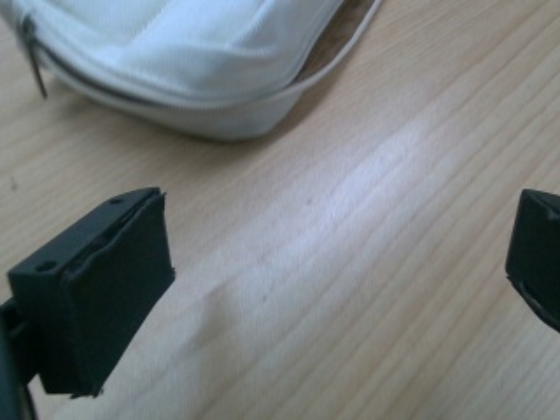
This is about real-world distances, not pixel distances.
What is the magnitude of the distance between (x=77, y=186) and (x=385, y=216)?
0.117 metres

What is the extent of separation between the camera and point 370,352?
12.0cm

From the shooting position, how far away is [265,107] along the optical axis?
15.1cm

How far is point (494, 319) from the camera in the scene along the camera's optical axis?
122mm

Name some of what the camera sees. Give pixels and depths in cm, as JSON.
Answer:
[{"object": "white zipped pencil case", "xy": [181, 53], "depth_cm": 13.1}]

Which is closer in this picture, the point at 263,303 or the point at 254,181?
the point at 263,303

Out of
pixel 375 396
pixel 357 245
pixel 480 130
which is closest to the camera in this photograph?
pixel 375 396

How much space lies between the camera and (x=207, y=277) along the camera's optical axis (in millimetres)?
132

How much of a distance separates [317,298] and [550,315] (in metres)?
0.069

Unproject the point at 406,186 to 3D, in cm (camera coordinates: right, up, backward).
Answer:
(5.0, 0.9, -14.5)

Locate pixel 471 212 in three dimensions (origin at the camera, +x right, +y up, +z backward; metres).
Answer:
(0.074, -0.001, -0.139)

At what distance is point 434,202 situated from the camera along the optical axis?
142 mm

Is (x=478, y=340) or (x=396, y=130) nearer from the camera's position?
(x=478, y=340)

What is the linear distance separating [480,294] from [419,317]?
0.94 inches

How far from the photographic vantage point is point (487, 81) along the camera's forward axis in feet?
0.547

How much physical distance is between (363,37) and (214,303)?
0.140 meters

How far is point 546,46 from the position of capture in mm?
176

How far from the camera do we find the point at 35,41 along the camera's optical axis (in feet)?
0.475
